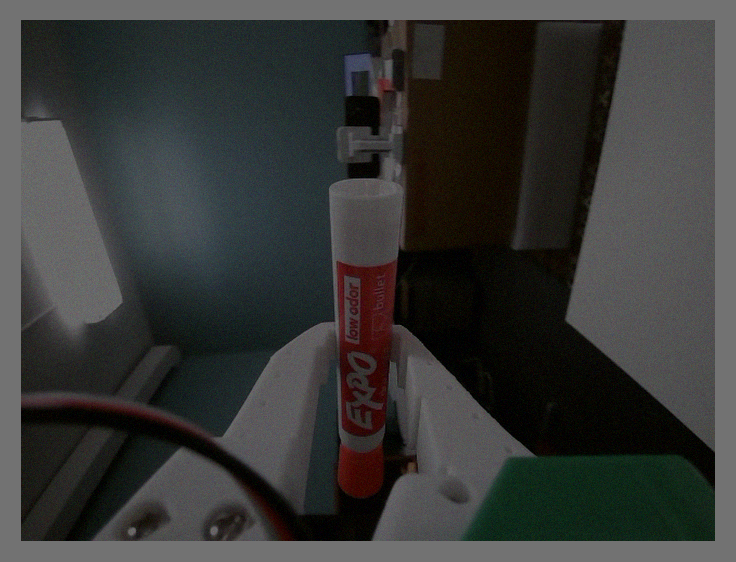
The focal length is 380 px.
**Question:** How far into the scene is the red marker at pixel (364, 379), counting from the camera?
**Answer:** 0.14m

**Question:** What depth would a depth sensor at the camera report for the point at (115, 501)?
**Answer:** 2.15m

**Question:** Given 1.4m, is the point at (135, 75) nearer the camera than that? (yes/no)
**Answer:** no

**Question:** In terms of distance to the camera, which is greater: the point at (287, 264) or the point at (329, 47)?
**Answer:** the point at (287, 264)

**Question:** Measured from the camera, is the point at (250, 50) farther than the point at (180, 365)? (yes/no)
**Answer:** no

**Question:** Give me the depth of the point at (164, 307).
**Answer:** 3.56m

